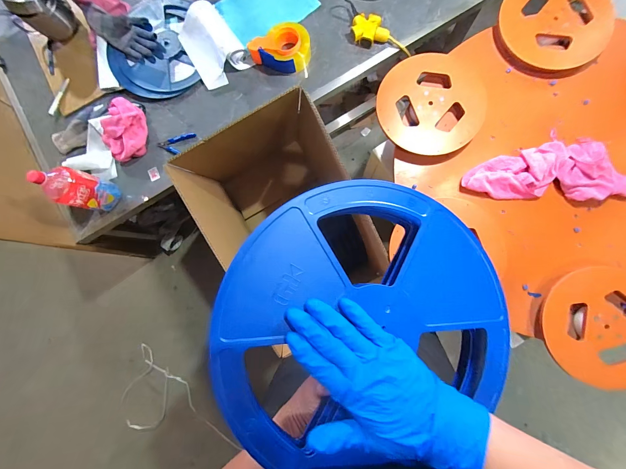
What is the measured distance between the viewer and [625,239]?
0.676m

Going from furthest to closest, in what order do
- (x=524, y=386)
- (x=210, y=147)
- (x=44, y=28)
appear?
(x=524, y=386), (x=44, y=28), (x=210, y=147)

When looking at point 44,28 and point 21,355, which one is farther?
point 21,355

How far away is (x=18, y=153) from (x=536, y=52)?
1.498 meters

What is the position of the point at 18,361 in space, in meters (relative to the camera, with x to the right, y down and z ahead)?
(-1.385, 0.598, 1.258)

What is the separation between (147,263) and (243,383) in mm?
1295

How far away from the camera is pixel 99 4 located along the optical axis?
81.2cm

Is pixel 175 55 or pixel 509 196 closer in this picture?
pixel 509 196

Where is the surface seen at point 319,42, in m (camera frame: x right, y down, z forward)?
(0.020, -0.594, 0.827)

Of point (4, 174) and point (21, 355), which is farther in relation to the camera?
point (21, 355)

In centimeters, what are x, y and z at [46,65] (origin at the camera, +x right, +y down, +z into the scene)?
(-86.5, -55.1, 86.9)

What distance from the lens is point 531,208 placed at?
68.2cm

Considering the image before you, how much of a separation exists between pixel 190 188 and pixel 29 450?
164.9cm

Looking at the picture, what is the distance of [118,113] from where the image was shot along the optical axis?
31.02 inches

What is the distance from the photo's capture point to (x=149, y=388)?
51.46 inches

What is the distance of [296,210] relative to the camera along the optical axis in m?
0.279

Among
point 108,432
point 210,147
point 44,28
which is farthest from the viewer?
point 108,432

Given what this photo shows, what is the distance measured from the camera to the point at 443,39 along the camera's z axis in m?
1.174

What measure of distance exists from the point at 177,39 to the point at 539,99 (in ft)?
3.520

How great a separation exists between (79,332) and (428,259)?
1.683 metres

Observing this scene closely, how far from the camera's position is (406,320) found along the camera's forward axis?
28.9cm

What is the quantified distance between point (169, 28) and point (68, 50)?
1.189 ft

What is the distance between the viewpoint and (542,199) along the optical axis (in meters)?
0.689
